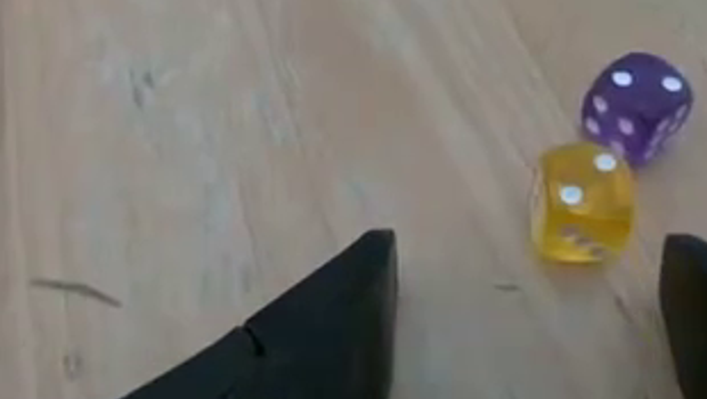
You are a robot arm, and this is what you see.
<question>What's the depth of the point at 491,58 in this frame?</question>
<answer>134 mm</answer>
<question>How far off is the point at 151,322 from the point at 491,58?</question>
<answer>73 mm</answer>
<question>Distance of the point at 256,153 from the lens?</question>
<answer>125 mm</answer>
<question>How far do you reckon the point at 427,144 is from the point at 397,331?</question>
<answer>33 mm</answer>
